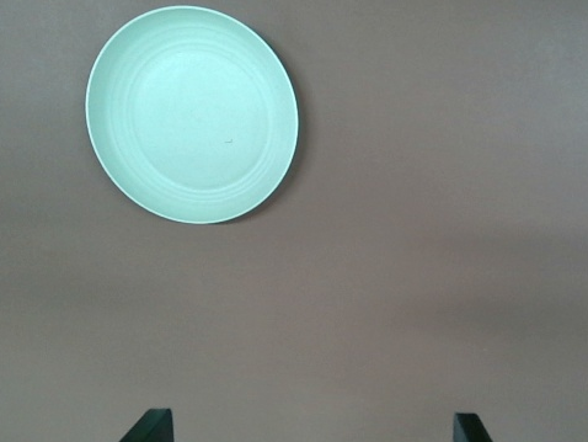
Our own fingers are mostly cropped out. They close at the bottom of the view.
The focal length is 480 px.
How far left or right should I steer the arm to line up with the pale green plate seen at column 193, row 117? Left: 15.7 cm.
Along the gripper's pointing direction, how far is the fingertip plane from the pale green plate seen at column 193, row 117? 38.5 cm.
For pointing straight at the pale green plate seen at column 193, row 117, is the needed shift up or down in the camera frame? Up.
